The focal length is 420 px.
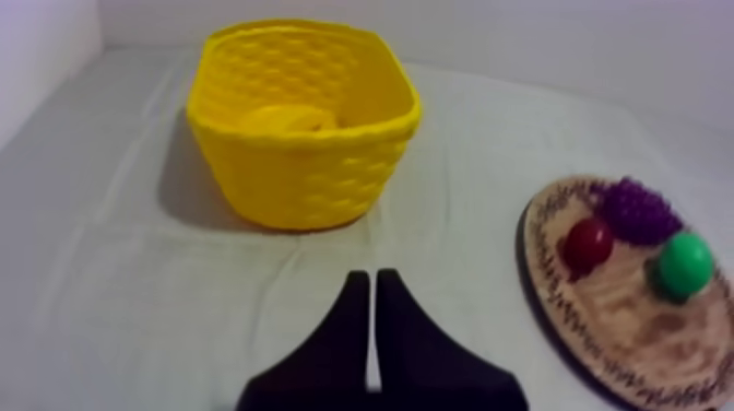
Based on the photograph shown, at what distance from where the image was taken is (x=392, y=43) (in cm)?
66.2

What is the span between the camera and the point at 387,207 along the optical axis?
0.43 metres

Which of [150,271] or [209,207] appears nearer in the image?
[150,271]

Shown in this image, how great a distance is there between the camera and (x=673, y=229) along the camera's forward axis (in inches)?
16.66

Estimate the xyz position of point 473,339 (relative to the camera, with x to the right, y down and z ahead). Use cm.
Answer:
(8.7, 10.6, 32.4)

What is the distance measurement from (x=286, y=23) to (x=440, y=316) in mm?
356

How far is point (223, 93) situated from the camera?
0.43 m

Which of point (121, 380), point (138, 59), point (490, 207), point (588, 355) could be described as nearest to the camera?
point (121, 380)

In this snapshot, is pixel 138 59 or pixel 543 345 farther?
pixel 138 59

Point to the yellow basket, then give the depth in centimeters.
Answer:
(306,164), 31.1 centimeters

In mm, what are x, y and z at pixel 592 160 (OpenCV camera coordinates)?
(340, -73, 568)

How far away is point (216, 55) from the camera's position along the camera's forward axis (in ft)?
1.34

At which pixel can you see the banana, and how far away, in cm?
[289,118], 50.5 cm

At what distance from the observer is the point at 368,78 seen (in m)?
0.46

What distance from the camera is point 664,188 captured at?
54.8 cm

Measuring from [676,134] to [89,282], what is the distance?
1.02 m

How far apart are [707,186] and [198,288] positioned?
81.2 cm

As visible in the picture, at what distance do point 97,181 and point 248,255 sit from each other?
211 mm

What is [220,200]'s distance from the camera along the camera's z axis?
405 mm
